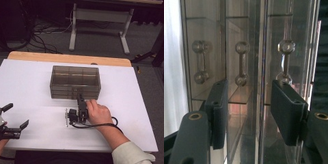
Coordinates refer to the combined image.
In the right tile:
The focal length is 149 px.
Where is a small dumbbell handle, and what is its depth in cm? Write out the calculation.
Location: (241, 63)
Endpoints: (241, 41), (241, 86)
Size in the image = 86 − 41 = 45 px
True size ≈ 3.5 cm
Distance = focal length × true size / size in the image = 149 × 3.5 / 45 = 11.6 cm
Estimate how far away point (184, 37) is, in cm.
12.5
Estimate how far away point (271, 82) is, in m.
0.108
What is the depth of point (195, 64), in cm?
12.7
